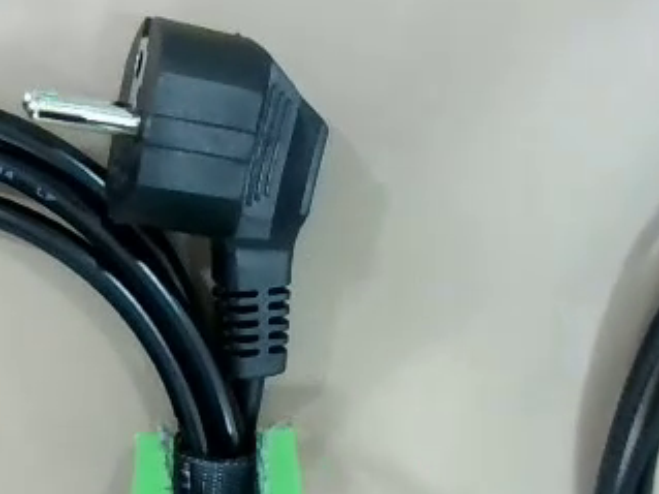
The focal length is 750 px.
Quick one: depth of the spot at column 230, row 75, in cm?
12.0 cm
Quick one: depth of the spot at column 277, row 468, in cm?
12.9 cm
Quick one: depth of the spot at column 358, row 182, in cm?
15.2 cm
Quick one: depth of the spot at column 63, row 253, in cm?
13.9 cm
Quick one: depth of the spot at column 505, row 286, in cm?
15.7 cm
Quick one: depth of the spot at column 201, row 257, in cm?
14.8 cm
